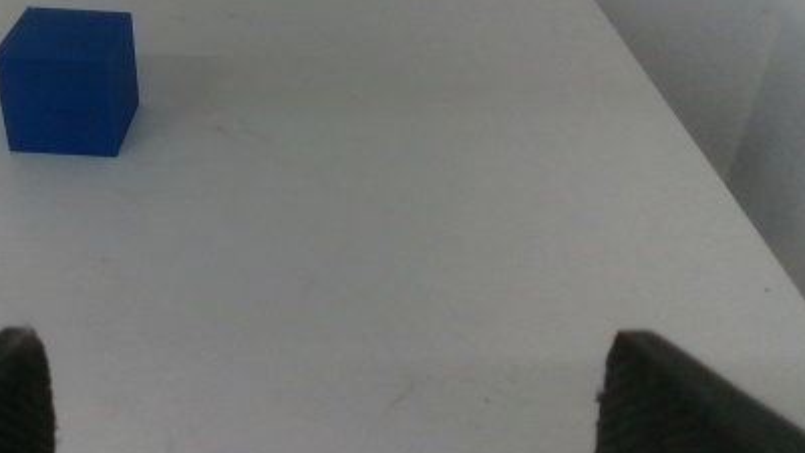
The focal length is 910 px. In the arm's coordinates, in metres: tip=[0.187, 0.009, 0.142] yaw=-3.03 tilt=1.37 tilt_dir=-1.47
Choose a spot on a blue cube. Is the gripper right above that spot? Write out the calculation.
Blue cube: at (65, 53)
Where the gripper would land: below the image
Gap right in the image ≈ -0.100 m
Gap up in the image ≈ 0.280 m
Image right, in the arm's axes = (cos(yaw), sin(yaw)) = (cos(-3.03), sin(-3.03)) = (-0.994, -0.111)
Image up, in the arm's axes = (-sin(yaw), cos(yaw)) = (0.111, -0.994)
Move = gap right · image right + gap up · image up = -0.100 · (-0.994, -0.111) + 0.280 · (0.111, -0.994) = (0.130, -0.267) m
Goal = tip + move = (0.187, 0.009) + (0.130, -0.267) = (0.317, -0.258) m
Length of the move = √(0.130² + (-0.267)²) = 0.297 m
Lined up (within 0.02 m)? 0.297 ≥ 0.02, so no
